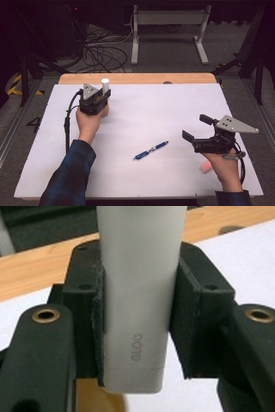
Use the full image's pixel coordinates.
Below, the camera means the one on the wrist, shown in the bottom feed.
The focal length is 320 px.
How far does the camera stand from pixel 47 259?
34.7 centimetres

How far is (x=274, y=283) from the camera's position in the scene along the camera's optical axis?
12.20 inches

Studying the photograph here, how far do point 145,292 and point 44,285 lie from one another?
24.7 cm

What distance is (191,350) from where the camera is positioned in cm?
8.1

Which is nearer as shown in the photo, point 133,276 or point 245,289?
point 133,276

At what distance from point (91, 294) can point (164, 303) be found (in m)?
0.024

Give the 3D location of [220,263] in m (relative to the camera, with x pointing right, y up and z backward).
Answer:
(0.083, 0.047, -0.328)

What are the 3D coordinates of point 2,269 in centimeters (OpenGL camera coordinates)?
(-14.6, 4.3, -33.0)

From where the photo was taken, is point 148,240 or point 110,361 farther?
point 110,361

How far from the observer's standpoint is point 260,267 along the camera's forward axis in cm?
32.9

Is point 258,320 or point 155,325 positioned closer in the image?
point 258,320

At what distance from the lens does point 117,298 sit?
0.087 m

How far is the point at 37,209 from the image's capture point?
1778mm

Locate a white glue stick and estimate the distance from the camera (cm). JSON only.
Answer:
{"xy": [142, 244], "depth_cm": 7.6}

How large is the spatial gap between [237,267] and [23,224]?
1566 millimetres

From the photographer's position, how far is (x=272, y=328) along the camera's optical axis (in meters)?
0.070

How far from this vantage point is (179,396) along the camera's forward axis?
0.217m
